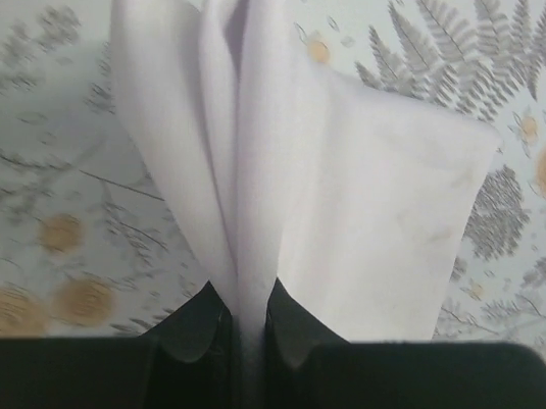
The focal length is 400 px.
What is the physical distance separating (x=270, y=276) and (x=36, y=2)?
0.557ft

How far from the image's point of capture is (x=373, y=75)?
0.235 meters

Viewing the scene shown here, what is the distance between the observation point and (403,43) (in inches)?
9.36

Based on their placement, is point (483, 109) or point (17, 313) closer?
point (17, 313)

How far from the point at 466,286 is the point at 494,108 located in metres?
0.118

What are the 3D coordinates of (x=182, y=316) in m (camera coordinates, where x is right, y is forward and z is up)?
(-0.021, 0.090, -0.026)

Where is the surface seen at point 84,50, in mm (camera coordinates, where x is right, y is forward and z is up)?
(-91, 190, 74)

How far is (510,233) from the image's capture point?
28.1 centimetres

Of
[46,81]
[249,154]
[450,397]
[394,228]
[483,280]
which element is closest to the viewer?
[450,397]

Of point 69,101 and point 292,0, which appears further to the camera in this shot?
point 292,0

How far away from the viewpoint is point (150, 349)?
0.039 m

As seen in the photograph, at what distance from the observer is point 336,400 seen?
0.112 feet

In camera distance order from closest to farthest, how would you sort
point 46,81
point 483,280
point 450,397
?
1. point 450,397
2. point 46,81
3. point 483,280

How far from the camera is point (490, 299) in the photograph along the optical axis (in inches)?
11.23

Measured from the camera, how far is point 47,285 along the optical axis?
199 mm

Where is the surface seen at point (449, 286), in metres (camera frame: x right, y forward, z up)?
(0.119, 0.273, -0.055)

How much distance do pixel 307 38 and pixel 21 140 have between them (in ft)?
0.510

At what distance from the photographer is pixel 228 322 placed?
9.8cm

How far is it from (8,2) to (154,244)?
0.432 feet

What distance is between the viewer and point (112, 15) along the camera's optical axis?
16.8 centimetres

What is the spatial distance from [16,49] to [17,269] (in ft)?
0.351

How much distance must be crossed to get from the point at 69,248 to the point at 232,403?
0.481 feet

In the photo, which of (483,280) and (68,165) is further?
(483,280)
